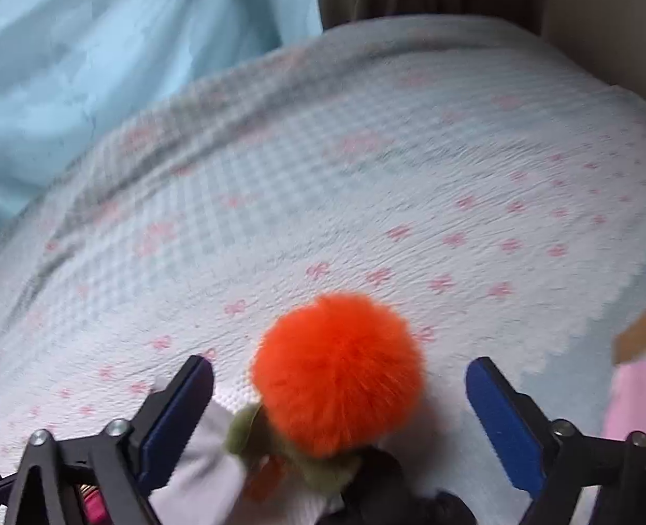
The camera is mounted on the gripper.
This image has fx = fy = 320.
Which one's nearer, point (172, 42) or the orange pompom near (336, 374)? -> The orange pompom near (336, 374).
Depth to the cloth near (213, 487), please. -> 4.3 in.
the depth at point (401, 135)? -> 10.7 in.
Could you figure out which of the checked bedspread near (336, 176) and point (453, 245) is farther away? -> The checked bedspread near (336, 176).
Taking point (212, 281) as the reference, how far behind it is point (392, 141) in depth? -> 1.9 in.
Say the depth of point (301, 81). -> 13.2 in.
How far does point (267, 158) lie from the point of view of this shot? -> 11.4 in.
